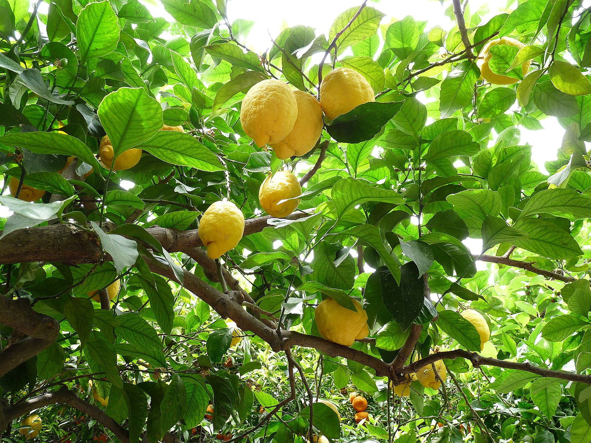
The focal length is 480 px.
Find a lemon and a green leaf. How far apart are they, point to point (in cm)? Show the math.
Lemon: at (302, 128), depth: about 60.4 cm
Green leaf: at (181, 150), depth: about 60.3 cm
Gap across the image: about 15.3 cm
Depth gap = 60.4 - 60.3 = 0.1 cm
Total distance = sqrt(gap across the image^2 + depth gap^2) = sqrt(15.3^2 + 0.1^2) = 15.3 cm
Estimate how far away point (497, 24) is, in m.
0.80
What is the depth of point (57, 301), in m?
0.69
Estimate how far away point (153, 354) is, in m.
0.85
